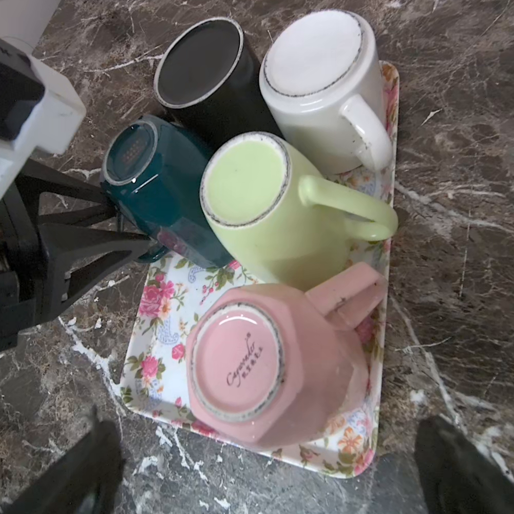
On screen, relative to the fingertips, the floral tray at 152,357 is higher.
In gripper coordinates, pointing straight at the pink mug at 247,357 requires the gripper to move down.
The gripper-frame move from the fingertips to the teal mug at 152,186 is 77 millimetres left, 19 millimetres up and 149 millimetres forward.
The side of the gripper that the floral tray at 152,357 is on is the left.
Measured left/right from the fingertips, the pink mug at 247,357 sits 11 millimetres left.
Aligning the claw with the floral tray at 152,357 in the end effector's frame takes 106 millimetres left and 135 millimetres down.
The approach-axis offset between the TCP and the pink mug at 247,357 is 53 millimetres.
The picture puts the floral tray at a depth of 306 millimetres.
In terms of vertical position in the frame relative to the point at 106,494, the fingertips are further up.
